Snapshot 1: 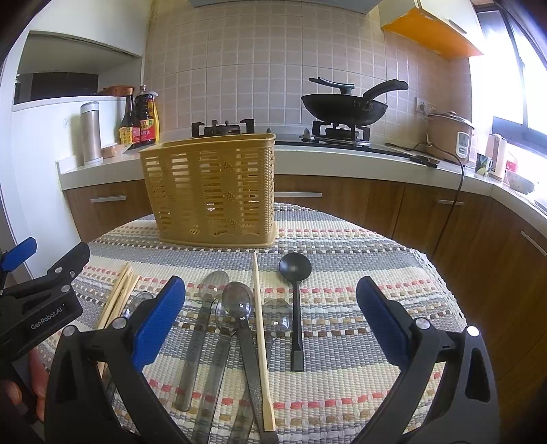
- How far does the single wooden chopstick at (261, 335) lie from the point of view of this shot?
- From where the picture was taken, the single wooden chopstick at (261, 335) is about 162 mm away.
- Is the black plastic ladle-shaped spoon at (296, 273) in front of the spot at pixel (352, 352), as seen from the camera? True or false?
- False.
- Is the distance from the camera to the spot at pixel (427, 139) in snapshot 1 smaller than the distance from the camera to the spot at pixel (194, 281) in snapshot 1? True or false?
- False.
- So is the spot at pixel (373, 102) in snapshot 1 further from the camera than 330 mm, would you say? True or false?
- True.
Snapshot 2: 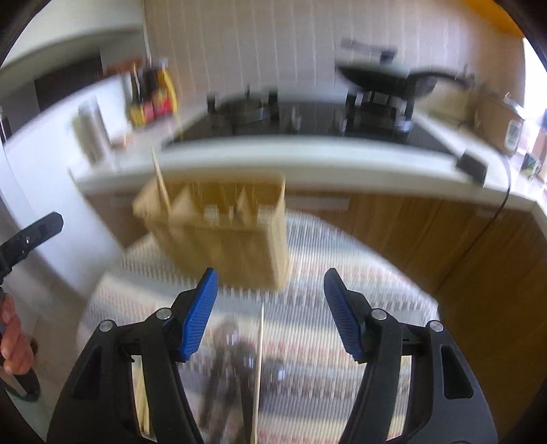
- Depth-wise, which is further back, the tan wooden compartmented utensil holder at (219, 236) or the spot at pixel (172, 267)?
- Comparing the spot at pixel (172, 267) and the tan wooden compartmented utensil holder at (219, 236), the more distant object is the spot at pixel (172, 267).
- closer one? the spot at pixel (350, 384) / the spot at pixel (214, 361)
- Of the spot at pixel (350, 384) and the spot at pixel (214, 361), the shallower in depth is the spot at pixel (350, 384).
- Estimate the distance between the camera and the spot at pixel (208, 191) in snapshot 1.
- The estimated depth of the spot at pixel (208, 191) in snapshot 1 from the camera is 254 mm.
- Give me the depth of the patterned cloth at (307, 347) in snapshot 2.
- The range from the camera to the patterned cloth at (307, 347) in snapshot 2 is 231 mm.
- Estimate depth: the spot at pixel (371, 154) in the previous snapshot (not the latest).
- The scene depth at the spot at pixel (371, 154) in the previous snapshot (not the latest) is 442 mm.
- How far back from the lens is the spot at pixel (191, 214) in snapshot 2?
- The scene depth at the spot at pixel (191, 214) in snapshot 2 is 279 mm.
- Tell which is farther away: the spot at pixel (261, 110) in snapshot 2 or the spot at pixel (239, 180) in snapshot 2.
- Checking the spot at pixel (261, 110) in snapshot 2 against the spot at pixel (239, 180) in snapshot 2, the farther from the camera turns out to be the spot at pixel (261, 110) in snapshot 2.
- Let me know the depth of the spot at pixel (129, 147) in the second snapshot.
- Looking through the camera, the spot at pixel (129, 147) in the second snapshot is about 525 mm away.
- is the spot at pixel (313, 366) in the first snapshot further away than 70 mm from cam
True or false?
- True.
